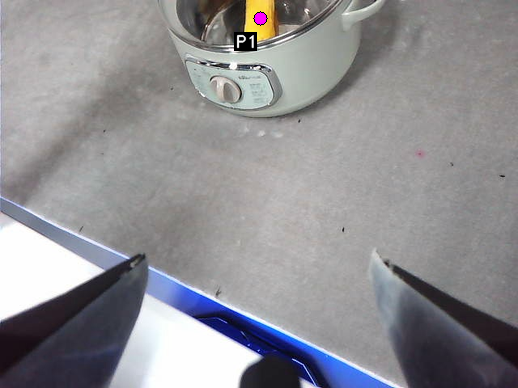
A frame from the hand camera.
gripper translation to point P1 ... Left by 0.6 centimeters; up by 11.1 centimeters; forward by 40.5 centimeters
